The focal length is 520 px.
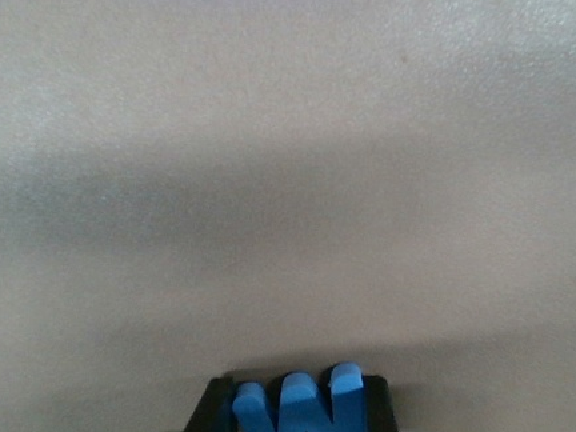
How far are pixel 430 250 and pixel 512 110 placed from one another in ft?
0.145

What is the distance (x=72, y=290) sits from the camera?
0.524 ft

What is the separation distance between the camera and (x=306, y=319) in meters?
0.152

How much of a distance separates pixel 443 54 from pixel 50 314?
0.450 feet

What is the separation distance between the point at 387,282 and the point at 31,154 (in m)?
0.108

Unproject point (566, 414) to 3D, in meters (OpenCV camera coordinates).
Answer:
(0.084, 0.060, 0.148)

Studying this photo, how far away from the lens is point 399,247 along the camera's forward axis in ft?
0.474

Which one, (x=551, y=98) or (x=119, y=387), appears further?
(x=119, y=387)

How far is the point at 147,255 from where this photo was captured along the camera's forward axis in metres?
0.154

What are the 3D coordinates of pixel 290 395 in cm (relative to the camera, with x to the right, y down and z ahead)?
(0.1, 5.0, 14.5)

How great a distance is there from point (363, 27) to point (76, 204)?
95 mm

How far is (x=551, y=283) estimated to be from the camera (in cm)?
14.1

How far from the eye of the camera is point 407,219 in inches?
5.62

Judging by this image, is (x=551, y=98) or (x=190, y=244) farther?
(x=190, y=244)

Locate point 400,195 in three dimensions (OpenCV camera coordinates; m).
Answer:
(0.031, -0.006, 0.142)

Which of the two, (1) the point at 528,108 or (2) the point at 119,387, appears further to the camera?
(2) the point at 119,387

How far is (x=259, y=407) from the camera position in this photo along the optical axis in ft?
0.482

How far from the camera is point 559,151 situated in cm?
13.4

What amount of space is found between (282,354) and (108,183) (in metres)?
0.071

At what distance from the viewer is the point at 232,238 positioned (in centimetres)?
15.0

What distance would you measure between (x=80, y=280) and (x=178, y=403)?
0.157 feet
